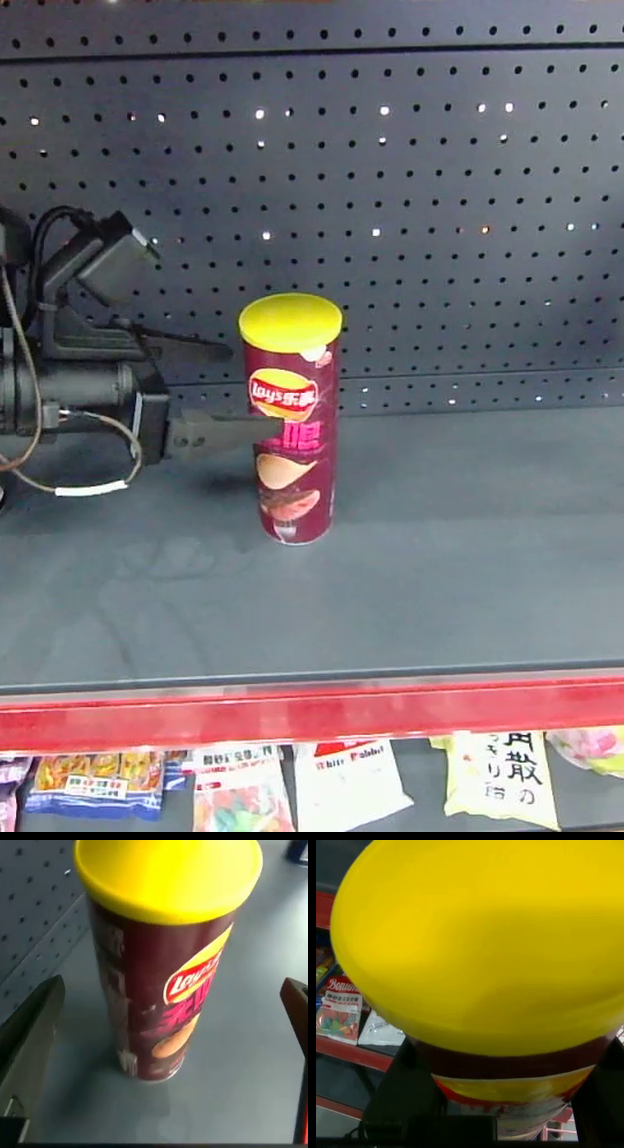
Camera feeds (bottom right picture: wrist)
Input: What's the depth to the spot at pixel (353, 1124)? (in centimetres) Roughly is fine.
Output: That's 100 cm.
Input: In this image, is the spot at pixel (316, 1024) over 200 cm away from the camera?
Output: Nope.
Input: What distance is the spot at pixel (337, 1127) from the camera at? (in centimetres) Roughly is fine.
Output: 99 cm or so.
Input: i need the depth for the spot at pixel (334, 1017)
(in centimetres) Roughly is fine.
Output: 68 cm from the camera.
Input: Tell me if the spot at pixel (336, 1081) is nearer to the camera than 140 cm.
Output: Yep.
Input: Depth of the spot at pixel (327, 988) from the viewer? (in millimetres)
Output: Its depth is about 713 mm.
